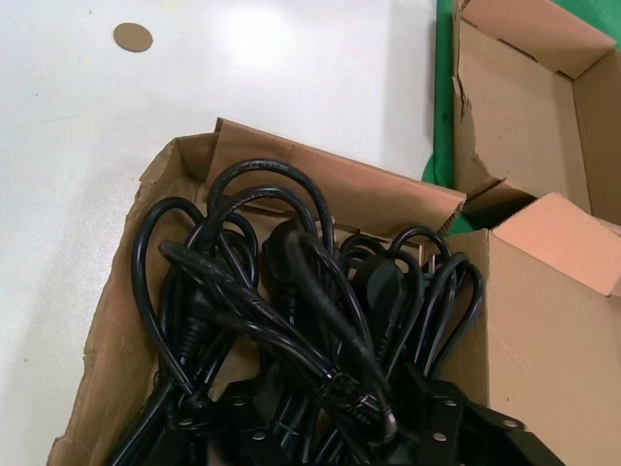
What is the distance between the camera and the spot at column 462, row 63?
~15.2in
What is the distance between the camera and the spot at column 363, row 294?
~8.8in
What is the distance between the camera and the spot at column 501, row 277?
~10.6in
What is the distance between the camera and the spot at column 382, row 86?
~13.7in
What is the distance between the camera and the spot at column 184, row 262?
~6.4in
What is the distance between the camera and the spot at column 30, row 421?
~7.4in
